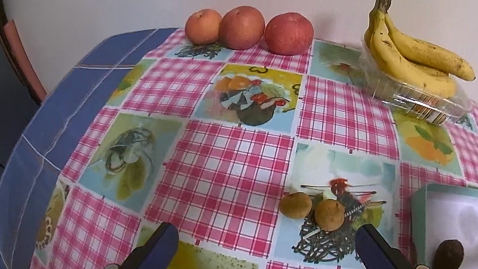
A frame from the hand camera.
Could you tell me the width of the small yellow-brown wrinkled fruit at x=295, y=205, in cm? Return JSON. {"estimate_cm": 2.8}
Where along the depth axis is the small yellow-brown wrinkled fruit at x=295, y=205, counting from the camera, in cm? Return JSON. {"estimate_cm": 17.4}
